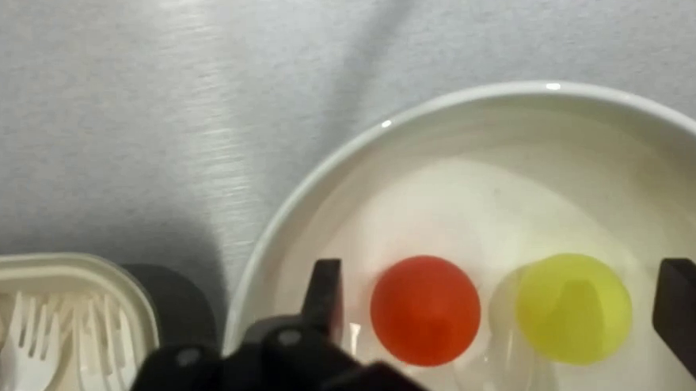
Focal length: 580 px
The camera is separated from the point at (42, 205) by 0.24 m.
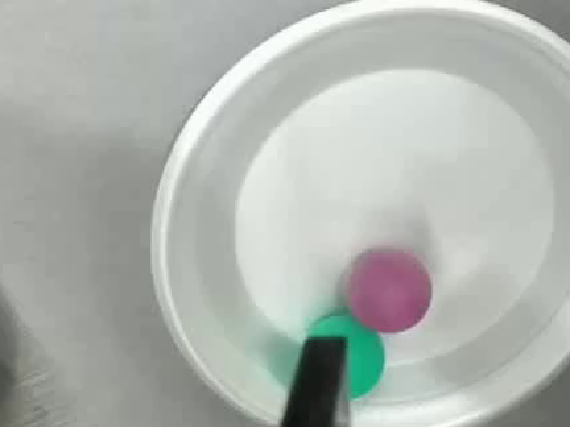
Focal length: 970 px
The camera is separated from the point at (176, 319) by 0.43 m.
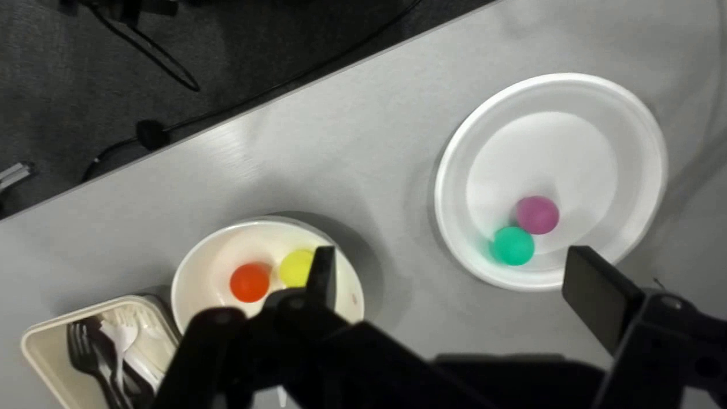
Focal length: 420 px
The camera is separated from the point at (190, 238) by 0.45 m.
